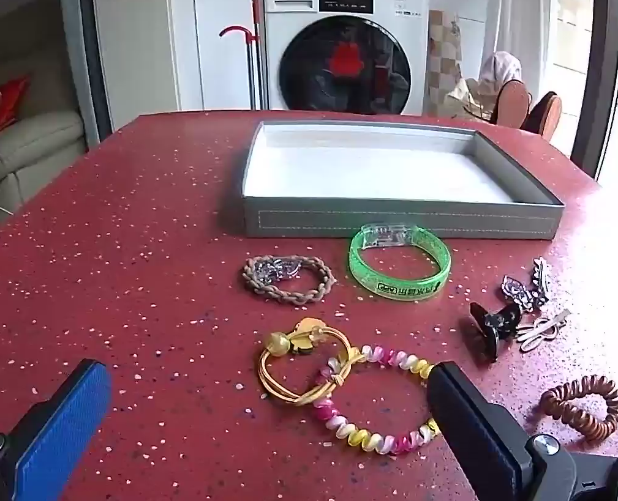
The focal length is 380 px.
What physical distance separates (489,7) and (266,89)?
939 mm

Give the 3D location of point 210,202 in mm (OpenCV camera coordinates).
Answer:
(-92, -46, 346)

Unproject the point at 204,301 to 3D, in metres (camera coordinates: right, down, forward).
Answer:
(-0.067, 0.033, 0.236)

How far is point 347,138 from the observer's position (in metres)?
0.456

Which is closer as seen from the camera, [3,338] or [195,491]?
[195,491]

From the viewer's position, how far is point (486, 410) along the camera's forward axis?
81mm

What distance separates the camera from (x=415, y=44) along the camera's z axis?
4.009 ft

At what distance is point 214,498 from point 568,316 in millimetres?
256

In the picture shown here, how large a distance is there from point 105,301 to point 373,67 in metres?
1.316

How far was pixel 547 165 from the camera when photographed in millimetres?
476

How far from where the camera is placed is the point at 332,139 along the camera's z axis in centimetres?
45.6

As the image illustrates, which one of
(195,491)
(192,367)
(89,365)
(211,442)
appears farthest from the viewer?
(192,367)

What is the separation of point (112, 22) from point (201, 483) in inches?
49.71

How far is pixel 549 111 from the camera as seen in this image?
900 mm

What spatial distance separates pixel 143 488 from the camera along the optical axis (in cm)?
13.2

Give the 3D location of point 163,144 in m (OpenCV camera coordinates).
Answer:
(-0.203, -0.152, 0.491)

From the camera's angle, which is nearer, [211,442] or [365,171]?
[211,442]

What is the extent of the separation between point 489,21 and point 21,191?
169.3 centimetres

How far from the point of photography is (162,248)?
0.285 meters

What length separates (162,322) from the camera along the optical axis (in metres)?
0.219

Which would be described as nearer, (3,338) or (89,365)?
(89,365)

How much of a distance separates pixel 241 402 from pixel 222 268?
113mm

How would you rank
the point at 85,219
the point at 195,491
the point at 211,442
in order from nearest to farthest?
the point at 195,491
the point at 211,442
the point at 85,219
